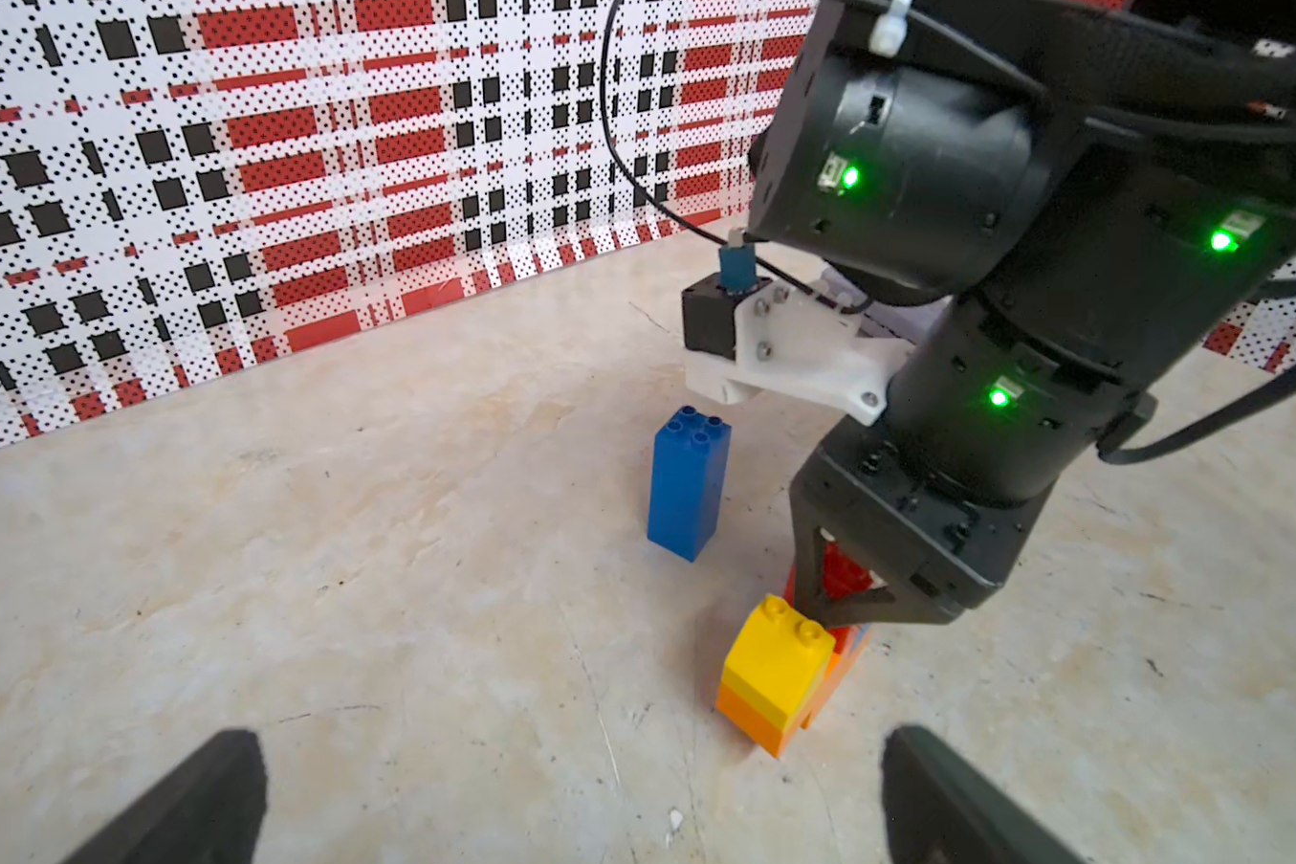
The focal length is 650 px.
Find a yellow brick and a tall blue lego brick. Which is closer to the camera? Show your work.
Yellow brick: pixel (781, 652), depth: about 26.8 cm
Tall blue lego brick: pixel (692, 440), depth: about 34.3 cm
Depths: 26.8 < 34.3
Answer: yellow brick
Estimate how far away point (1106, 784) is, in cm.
28.2
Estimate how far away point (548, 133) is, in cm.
67.0
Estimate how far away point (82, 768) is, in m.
0.294
